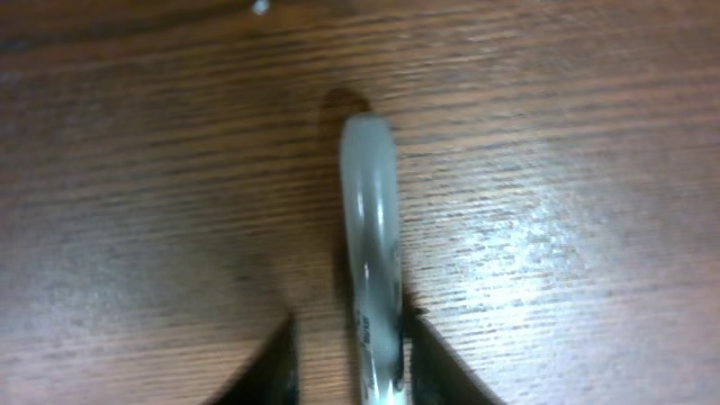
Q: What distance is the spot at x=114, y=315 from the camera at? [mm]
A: 90mm.
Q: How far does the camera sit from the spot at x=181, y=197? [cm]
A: 7.9cm.
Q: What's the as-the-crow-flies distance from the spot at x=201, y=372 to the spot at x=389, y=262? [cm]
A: 6.4cm.
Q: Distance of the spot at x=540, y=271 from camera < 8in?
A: Yes.
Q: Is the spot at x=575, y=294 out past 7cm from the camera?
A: Yes.
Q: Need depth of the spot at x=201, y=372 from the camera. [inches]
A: 3.9in.
